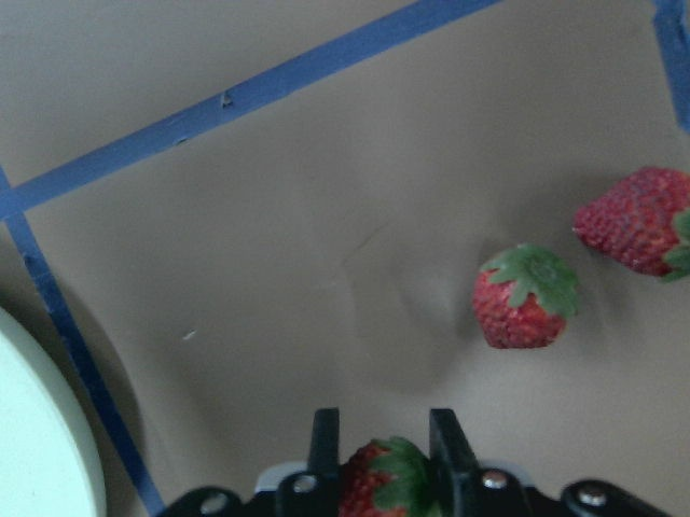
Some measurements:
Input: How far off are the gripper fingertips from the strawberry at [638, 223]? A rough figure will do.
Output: 10 centimetres
